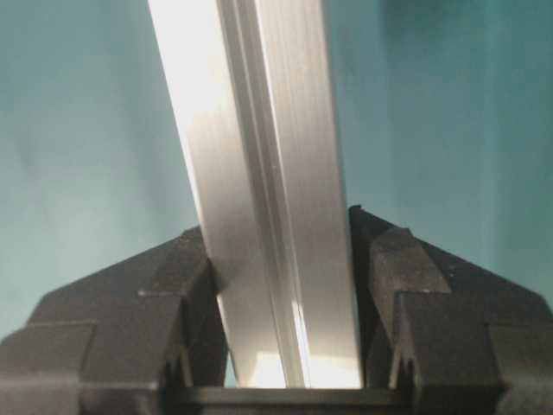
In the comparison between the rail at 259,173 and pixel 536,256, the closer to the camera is the rail at 259,173.
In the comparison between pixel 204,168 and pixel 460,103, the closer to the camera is pixel 204,168.
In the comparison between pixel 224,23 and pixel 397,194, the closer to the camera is pixel 224,23.
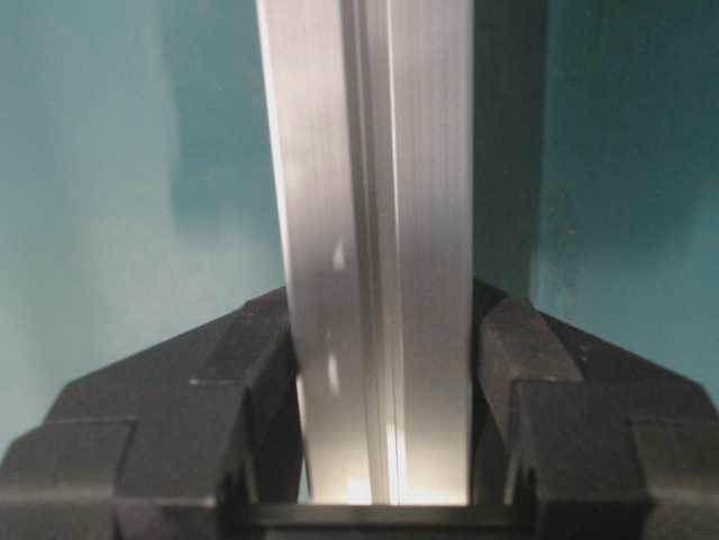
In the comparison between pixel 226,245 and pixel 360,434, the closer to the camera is pixel 360,434.
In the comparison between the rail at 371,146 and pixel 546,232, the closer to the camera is the rail at 371,146.
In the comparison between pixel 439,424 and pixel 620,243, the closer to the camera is pixel 439,424.
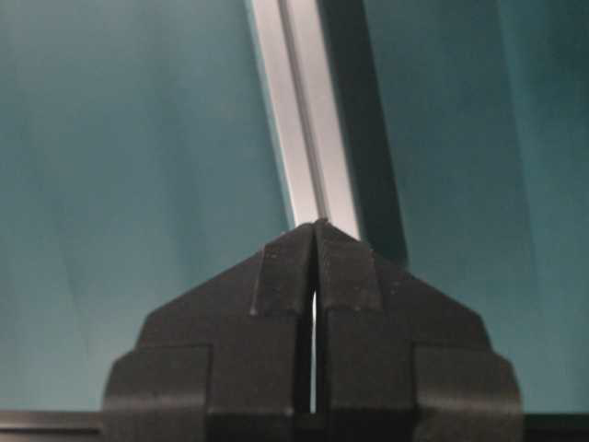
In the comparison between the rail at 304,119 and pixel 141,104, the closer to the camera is the rail at 304,119.
